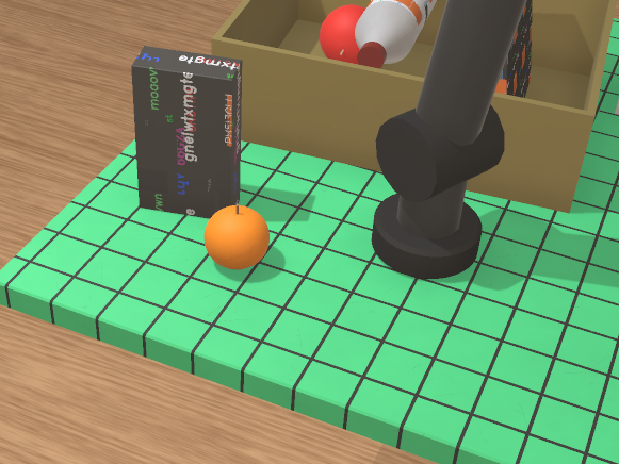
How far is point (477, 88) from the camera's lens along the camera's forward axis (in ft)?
2.981

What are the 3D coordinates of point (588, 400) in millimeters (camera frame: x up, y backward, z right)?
(-144, -919, 238)

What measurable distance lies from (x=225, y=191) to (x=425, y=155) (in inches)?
8.59

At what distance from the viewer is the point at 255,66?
44.64 inches

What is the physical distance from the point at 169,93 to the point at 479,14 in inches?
12.01

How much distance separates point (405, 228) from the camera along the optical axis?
103.1 cm

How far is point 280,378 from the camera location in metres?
0.920

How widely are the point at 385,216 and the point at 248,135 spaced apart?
0.725 feet

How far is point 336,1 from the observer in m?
1.389

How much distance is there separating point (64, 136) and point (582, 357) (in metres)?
2.106

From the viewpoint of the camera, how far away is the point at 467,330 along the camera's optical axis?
979mm

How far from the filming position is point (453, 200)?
1.001 meters

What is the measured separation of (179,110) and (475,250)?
0.313 m

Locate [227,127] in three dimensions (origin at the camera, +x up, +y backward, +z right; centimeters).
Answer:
(9.9, -101.1, -7.7)

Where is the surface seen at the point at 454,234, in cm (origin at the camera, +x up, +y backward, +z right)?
(-0.3, -103.1, 13.9)

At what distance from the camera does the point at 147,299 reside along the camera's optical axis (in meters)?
0.988

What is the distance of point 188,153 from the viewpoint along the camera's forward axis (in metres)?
1.039
